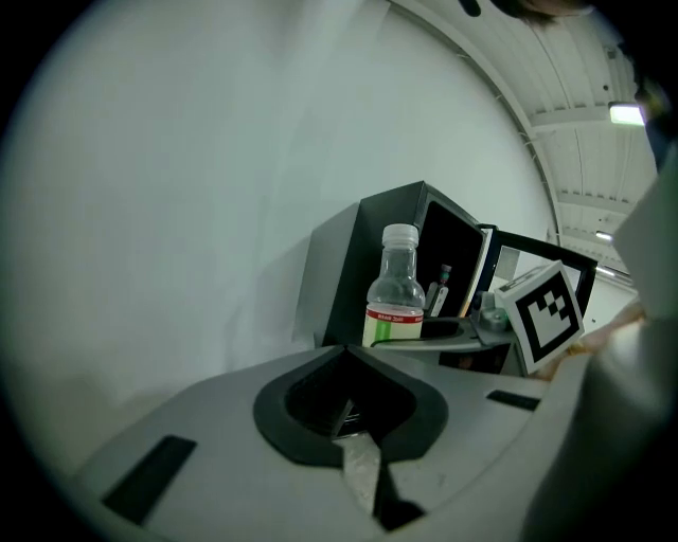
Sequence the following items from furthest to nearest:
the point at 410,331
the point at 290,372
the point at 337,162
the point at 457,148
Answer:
the point at 457,148
the point at 337,162
the point at 410,331
the point at 290,372

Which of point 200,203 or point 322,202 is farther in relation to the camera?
point 322,202

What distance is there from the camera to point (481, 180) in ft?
2.709

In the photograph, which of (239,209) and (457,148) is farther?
(457,148)

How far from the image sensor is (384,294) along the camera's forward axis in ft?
0.537

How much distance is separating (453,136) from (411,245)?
1101 millimetres

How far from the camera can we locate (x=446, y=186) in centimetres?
74.9

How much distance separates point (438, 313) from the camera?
545 millimetres

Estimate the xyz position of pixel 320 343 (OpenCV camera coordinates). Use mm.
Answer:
(-113, 389, 774)

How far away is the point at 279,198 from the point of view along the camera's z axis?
48.9cm

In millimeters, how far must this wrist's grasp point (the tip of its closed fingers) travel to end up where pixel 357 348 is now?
8

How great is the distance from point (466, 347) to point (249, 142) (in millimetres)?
690

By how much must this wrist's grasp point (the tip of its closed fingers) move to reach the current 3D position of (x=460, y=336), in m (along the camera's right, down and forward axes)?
(0.103, 0.011, 0.015)

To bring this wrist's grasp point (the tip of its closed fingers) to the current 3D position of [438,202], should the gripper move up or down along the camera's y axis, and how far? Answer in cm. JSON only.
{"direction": "up", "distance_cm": 21.8}

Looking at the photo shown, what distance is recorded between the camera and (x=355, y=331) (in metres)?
0.505

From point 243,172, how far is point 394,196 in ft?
1.572

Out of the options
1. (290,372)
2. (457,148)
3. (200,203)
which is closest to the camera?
(290,372)

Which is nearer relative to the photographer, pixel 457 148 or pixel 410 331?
pixel 410 331

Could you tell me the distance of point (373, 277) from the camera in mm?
460

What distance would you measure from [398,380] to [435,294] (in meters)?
0.572

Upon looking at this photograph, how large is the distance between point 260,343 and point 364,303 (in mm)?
467

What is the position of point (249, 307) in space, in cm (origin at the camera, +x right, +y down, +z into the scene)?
(-34.4, 14.6, 53.6)

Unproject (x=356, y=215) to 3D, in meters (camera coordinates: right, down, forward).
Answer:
(0.059, -0.222, 0.653)

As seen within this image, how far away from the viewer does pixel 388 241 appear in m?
0.176

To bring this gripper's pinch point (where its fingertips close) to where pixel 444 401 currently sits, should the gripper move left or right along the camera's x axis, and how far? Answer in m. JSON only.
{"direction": "right", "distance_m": 0.030}

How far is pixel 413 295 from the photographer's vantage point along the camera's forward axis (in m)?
0.156

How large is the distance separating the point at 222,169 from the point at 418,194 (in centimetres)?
58.2
